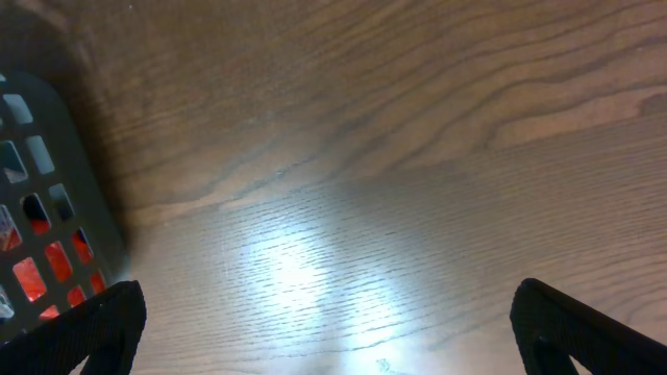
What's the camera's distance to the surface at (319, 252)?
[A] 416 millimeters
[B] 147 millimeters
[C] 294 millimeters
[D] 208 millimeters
[C]

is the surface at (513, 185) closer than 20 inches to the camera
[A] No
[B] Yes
[B]

